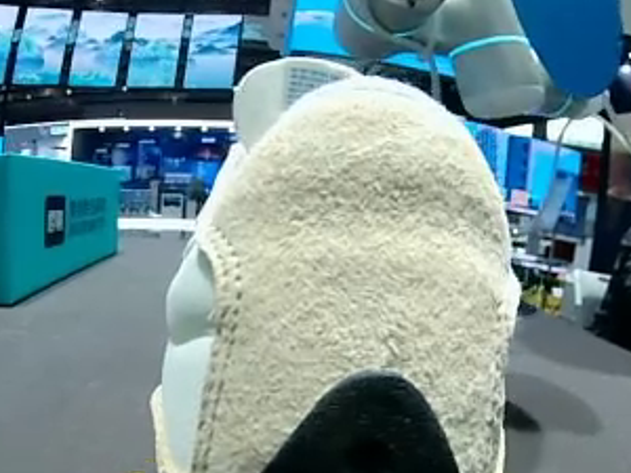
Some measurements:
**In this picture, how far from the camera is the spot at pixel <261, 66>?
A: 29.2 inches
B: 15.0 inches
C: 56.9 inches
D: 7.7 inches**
D

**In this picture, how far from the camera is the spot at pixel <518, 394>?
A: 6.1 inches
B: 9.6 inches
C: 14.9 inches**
B

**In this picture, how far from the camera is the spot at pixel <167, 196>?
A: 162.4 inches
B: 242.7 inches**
B

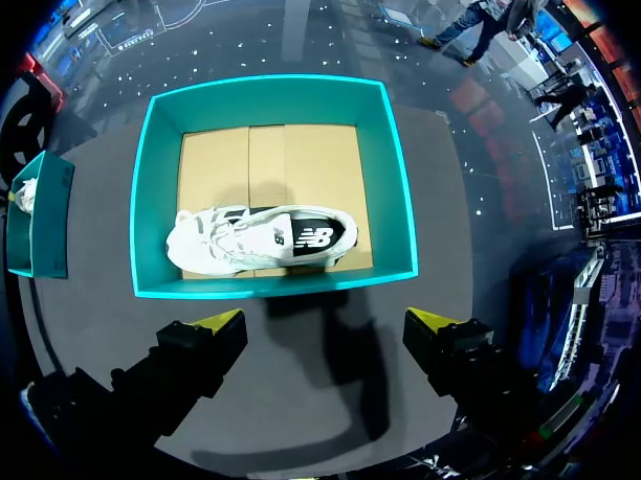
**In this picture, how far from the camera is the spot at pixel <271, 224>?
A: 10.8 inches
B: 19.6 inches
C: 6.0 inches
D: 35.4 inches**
A

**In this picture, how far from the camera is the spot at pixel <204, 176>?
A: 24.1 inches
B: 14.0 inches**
B

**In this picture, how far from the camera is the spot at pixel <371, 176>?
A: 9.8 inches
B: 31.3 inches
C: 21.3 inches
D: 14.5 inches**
D

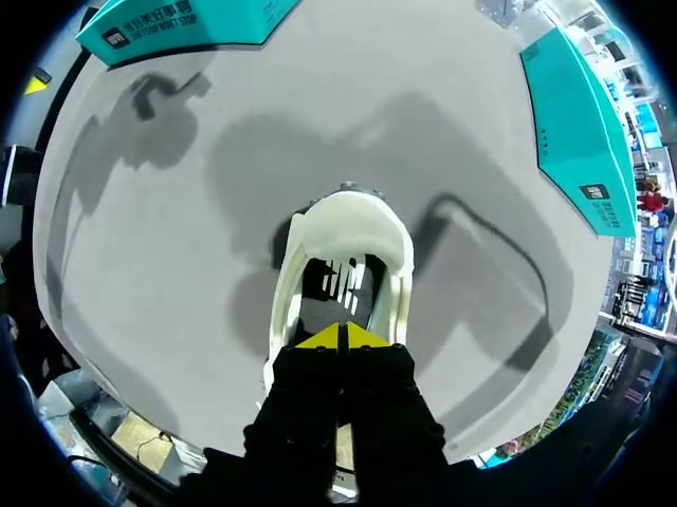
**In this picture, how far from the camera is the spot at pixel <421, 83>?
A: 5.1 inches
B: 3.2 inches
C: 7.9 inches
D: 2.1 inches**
C

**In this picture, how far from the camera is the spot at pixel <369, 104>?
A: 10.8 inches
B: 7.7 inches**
B

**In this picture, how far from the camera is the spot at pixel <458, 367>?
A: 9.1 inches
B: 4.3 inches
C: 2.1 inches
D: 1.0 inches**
A

